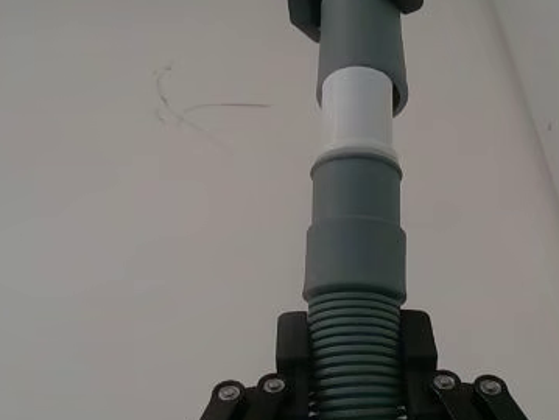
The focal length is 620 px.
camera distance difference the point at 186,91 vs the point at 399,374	0.551 meters
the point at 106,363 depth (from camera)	0.563 meters
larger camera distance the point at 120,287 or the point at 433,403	the point at 120,287
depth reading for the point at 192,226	0.625 meters
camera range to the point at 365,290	0.158 meters
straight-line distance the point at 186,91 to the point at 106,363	0.309 meters
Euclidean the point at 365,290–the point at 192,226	0.480 meters
